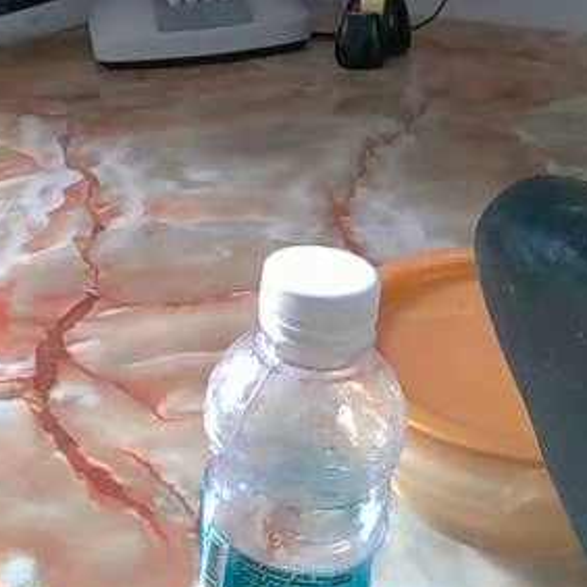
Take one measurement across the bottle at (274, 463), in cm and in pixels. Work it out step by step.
True span ~ 4.8 cm
Opposite edges: (206, 459), (397, 472)
Apparent span = sqrt((397 - 206)**2 + (472 - 459)**2) = 191 px
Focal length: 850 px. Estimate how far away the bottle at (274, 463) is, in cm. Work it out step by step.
Distance = focal length * true span / apparent span = 850 * 4.8 / 191 = 21.4 cm
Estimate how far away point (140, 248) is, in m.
0.503
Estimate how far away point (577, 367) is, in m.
0.079
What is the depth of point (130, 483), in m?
0.326
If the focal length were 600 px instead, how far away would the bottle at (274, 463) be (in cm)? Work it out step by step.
Distance = focal length * true span / apparent span = 600 * 4.8 / 191 = 15.1 cm
